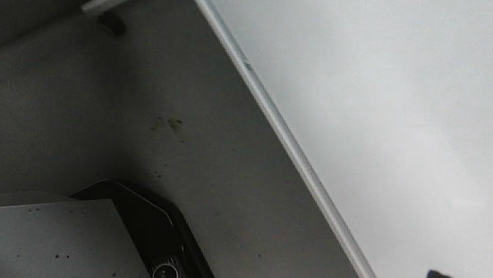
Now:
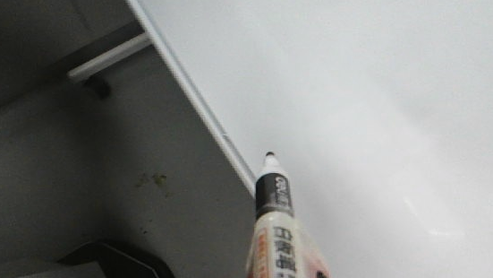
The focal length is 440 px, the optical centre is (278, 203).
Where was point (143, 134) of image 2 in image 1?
[162, 75]
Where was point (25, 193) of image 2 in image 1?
[41, 128]
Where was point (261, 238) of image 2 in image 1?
moved
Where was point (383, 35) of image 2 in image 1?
out of view
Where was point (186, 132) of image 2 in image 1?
[205, 77]
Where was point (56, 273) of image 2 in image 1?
[70, 204]
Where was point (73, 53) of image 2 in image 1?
out of view
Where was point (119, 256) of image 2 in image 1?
[132, 196]
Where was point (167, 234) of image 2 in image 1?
[181, 180]
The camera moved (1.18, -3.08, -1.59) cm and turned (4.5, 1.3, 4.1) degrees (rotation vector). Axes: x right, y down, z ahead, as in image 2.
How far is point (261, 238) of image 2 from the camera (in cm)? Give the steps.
Match in image 1: it moved, so can't triangulate
Depth by eye ≈ 14.6 cm
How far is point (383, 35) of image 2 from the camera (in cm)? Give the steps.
Match in image 1: out of view, so can't triangulate
Depth by eye ≈ 29.7 cm
